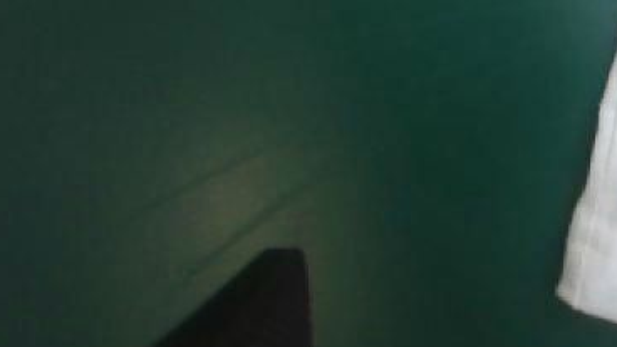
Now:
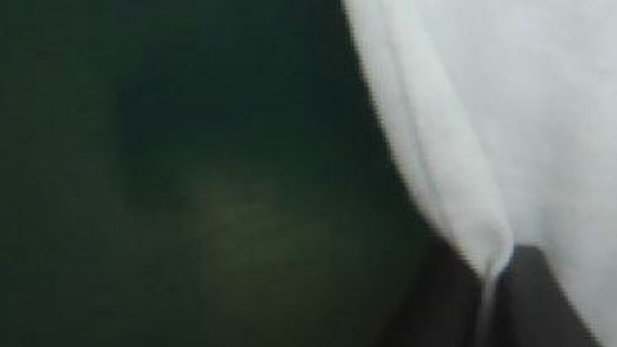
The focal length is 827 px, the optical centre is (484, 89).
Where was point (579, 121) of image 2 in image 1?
out of view
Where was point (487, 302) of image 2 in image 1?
on the gripper
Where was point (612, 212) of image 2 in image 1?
out of view
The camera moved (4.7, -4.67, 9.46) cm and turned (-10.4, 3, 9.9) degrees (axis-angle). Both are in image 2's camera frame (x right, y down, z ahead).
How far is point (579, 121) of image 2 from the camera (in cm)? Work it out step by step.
Same point in image 1: out of view, so can't triangulate
Estimated depth ≈ 11.2 cm
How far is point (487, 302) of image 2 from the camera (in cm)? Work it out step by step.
Same point in image 1: it moves with the camera, so can't triangulate
Estimated depth ≈ 11.0 cm
